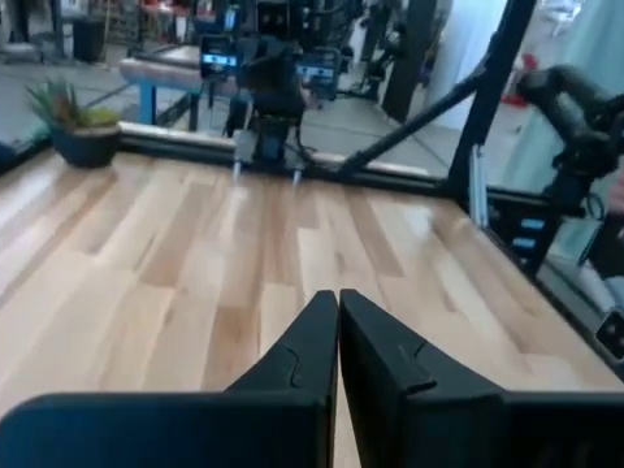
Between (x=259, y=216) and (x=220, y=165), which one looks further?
(x=220, y=165)

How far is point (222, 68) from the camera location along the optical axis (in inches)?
23.47

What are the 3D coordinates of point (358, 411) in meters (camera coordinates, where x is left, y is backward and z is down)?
(-0.010, -0.087, 0.037)

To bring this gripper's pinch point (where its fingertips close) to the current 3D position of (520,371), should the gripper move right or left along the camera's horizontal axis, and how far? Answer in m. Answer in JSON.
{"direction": "right", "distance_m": 0.196}

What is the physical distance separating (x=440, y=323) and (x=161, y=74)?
5.087 ft

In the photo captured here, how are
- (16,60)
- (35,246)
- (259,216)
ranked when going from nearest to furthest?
(35,246) → (259,216) → (16,60)

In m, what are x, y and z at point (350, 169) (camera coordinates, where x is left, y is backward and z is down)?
(-0.072, -0.799, -0.122)

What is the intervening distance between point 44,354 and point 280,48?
0.448 meters

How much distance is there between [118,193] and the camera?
1.955ft

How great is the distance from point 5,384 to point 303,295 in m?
0.269

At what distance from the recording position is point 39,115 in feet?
1.978

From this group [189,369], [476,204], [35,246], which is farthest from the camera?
[476,204]

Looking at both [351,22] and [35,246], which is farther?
[351,22]

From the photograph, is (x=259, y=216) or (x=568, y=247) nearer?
(x=259, y=216)

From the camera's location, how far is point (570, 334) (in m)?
0.487

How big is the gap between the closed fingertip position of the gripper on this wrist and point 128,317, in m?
0.324

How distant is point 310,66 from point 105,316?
0.390 meters

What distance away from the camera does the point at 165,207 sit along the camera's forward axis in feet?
1.908

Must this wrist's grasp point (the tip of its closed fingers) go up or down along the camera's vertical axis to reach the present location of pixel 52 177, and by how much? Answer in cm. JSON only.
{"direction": "up", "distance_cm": 10.2}

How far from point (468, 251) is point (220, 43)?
470 mm

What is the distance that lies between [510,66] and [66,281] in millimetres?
728

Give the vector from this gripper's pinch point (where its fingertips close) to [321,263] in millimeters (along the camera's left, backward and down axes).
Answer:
(-3, -419, 17)

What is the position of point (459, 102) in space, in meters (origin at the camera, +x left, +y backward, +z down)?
(-0.260, -0.746, -0.233)

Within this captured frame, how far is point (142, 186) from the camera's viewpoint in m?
0.628

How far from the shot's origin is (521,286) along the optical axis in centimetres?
57.0

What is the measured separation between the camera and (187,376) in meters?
0.331

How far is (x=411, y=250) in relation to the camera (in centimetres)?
60.6
